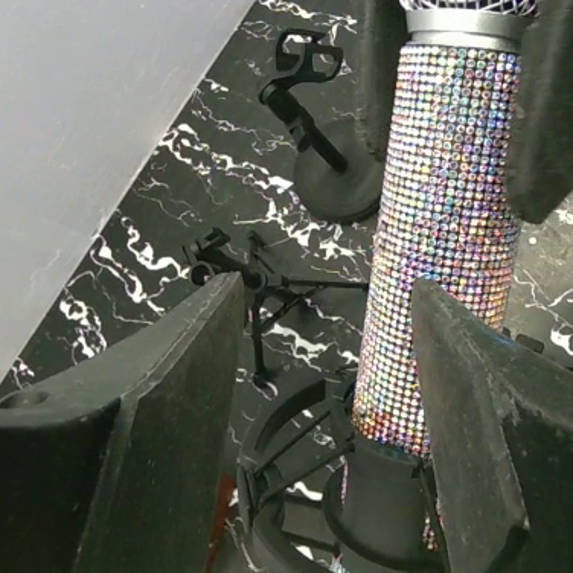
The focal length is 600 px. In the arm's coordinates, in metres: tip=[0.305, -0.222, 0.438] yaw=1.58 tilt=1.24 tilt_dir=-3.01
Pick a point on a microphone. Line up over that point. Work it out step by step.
Microphone: at (444, 275)
Spot straight below the gripper: (488, 393)
Offset right in the picture ~ 0.028 m (measured in the arm's xy plane; from this camera angle, the point appears left of the landing spot)
Offset up in the picture ~ 0.004 m
Picture right, in the arm's axes = (cos(yaw), sin(yaw)) = (cos(1.58), sin(1.58)) = (-0.009, 1.000)
Picture up, in the arm's axes = (-sin(yaw), cos(yaw)) = (-1.000, -0.009)
Move = offset right * picture right + offset up * picture up = 0.028 * (-0.009, 1.000) + 0.004 * (-1.000, -0.009) = (-0.004, 0.028) m
New position = tip + move = (0.305, -0.222) + (-0.004, 0.028) = (0.301, -0.194) m
Distance to move = sqrt((-0.004)**2 + 0.028**2) = 0.028 m
Already lined up (within 0.02 m)? 0.028 >= 0.02, so no
